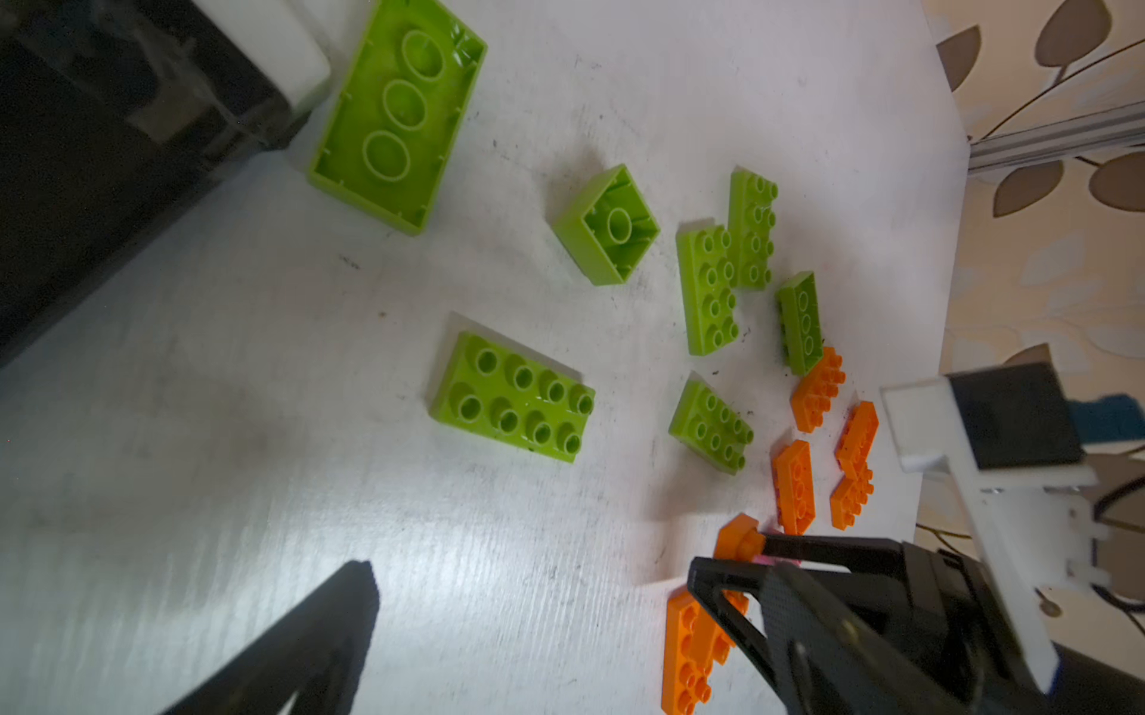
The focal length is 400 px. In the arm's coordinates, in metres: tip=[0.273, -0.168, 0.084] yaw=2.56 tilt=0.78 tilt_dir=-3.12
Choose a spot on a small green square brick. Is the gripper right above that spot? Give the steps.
Small green square brick: pixel (606, 229)
Spot straight below the gripper: (453, 493)
Gap right in the image ~ 0.052 m
Gap up in the image ~ 0.093 m
Image right, in the arm's axes = (cos(yaw), sin(yaw)) = (cos(2.56), sin(2.56)) = (-0.836, 0.549)
Image up, in the arm's axes = (-sin(yaw), cos(yaw)) = (-0.549, -0.836)
Move = gap right * image right + gap up * image up = 0.052 * (-0.836, 0.549) + 0.093 * (-0.549, -0.836) = (-0.095, -0.049) m
New position = tip + move = (0.273, -0.168) + (-0.095, -0.049) = (0.178, -0.217) m
Distance to move = sqrt((-0.095)**2 + (-0.049)**2) = 0.107 m
Lined up (within 0.02 m)? 0.107 >= 0.02, so no
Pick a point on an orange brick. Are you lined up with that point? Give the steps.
Orange brick: pixel (817, 391)
Spot straight below the gripper: (453, 493)
Gap right in the image ~ 0.280 m
Gap up in the image ~ 0.013 m
Image right, in the arm's axes = (cos(yaw), sin(yaw)) = (cos(2.56), sin(2.56)) = (-0.836, 0.549)
Image up, in the arm's axes = (-sin(yaw), cos(yaw)) = (-0.549, -0.836)
Move = gap right * image right + gap up * image up = 0.280 * (-0.836, 0.549) + 0.013 * (-0.549, -0.836) = (-0.241, 0.143) m
New position = tip + move = (0.273, -0.168) + (-0.241, 0.143) = (0.032, -0.025) m
Distance to move = sqrt((-0.241)**2 + 0.143**2) = 0.280 m
Lined up (within 0.02 m)? 0.280 >= 0.02, so no
